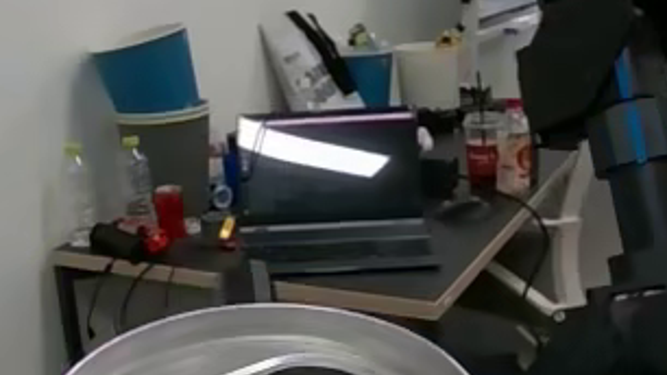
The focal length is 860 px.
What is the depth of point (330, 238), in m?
1.61
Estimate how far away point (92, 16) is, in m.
1.73
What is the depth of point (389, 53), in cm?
258.5
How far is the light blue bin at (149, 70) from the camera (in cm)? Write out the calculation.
Physical span ≈ 18.6 cm
Edges: (103, 81), (193, 63)
Span in pixels = sqrt((193 - 103)^2 + (81 - 63)^2) = 92 px
Depth = focal length * physical span / span in pixels = 860 * 18.6 / 92 = 173.9 cm
